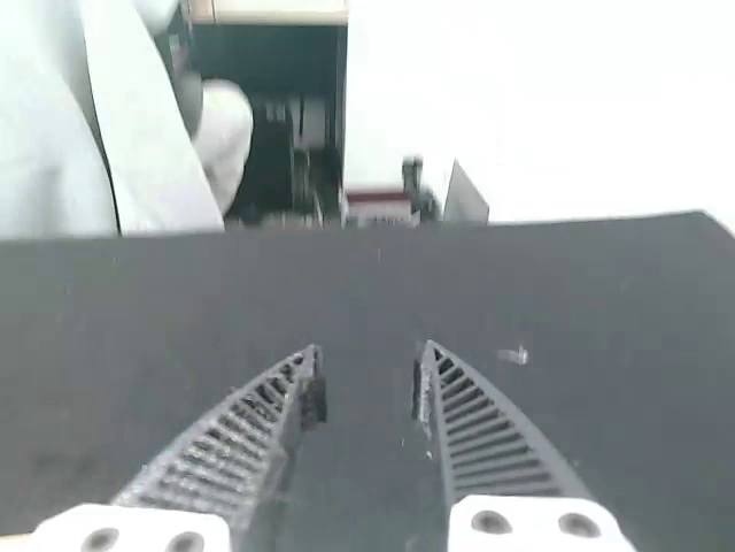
Camera-to-point at <410, 345> range?
~0.363 metres

Quick one: depth of the point at <95, 280>?
~0.415 metres

Tell me if the point at <71, 291> is farther away than the point at <140, 403>.
yes

Quick check: how far is the point at <71, 291> from the point at <95, 280>?
~0.019 metres

Tell me the distance between the point at <453, 237> and the point at <292, 322>.
~0.169 metres

depth of the point at <292, 322>
~0.380 metres

